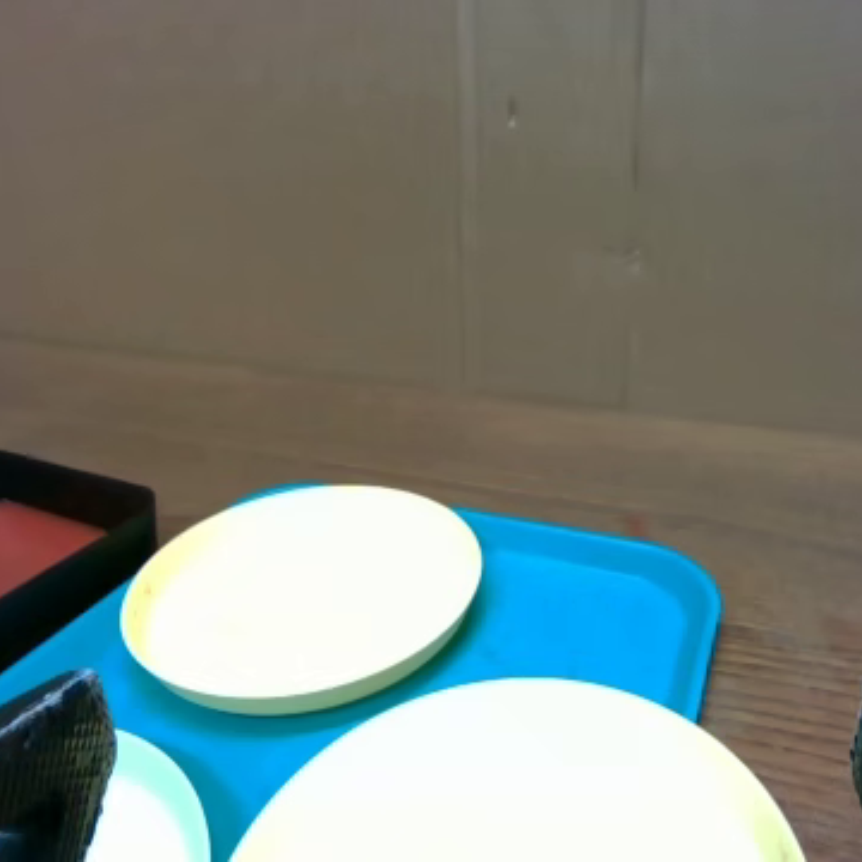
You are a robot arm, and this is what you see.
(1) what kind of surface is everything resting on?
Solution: a brown wooden tabletop
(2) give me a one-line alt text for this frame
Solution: Pale round dishes sit on a bright blue tray near a plain wall.
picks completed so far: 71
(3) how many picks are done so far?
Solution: 71 picks are done so far.
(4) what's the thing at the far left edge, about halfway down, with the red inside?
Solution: a black open box or tray
(5) Distance between end-effector fingertips and the tray @ 642,597? I need it in mm. A rough figure will do. Just the number.
Solution: 323
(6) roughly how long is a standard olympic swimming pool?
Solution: 50 metres
